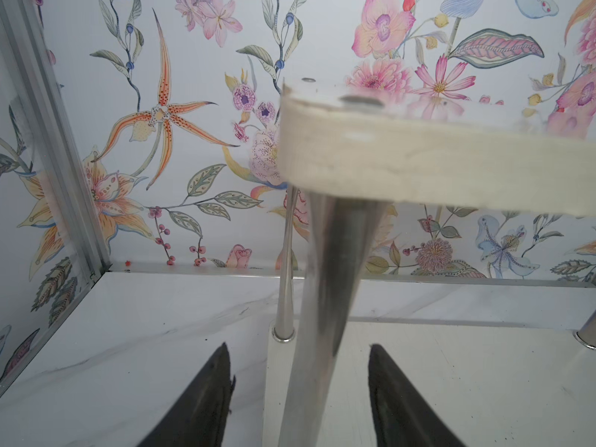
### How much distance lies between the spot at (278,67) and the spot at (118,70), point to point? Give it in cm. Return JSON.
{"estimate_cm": 24}

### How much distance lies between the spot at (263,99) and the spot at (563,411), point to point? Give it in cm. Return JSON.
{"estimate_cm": 55}

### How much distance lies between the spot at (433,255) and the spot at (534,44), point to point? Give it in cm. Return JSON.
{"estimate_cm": 40}

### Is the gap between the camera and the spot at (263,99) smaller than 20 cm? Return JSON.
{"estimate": false}

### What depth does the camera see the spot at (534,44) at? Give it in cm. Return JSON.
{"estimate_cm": 40}

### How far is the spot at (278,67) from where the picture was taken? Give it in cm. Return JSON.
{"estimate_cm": 39}

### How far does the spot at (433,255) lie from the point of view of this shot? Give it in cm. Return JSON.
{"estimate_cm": 59}

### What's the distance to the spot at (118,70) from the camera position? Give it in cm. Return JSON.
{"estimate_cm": 38}

